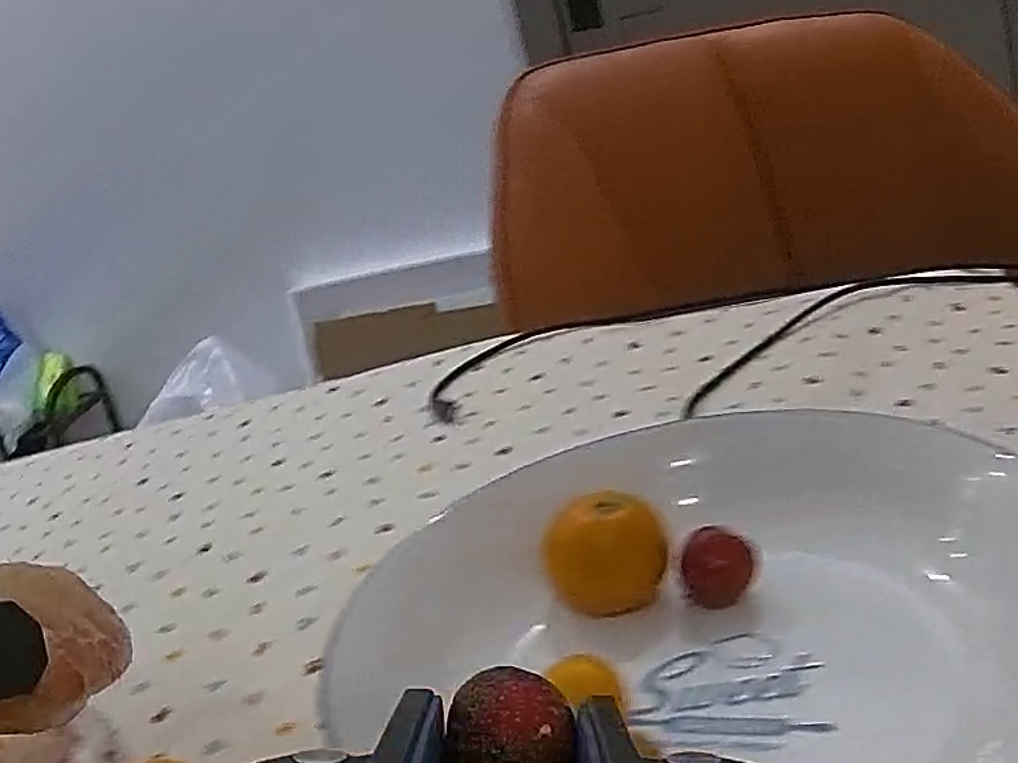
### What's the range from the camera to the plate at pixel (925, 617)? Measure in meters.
Around 0.263 m.

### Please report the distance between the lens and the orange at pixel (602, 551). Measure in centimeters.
Around 29.6 cm.

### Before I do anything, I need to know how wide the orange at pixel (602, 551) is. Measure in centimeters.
Around 3.9 cm.

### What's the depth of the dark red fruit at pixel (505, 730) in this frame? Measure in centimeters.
Around 12.7 cm.

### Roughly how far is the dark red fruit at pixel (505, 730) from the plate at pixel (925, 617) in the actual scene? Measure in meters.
Around 0.180 m.

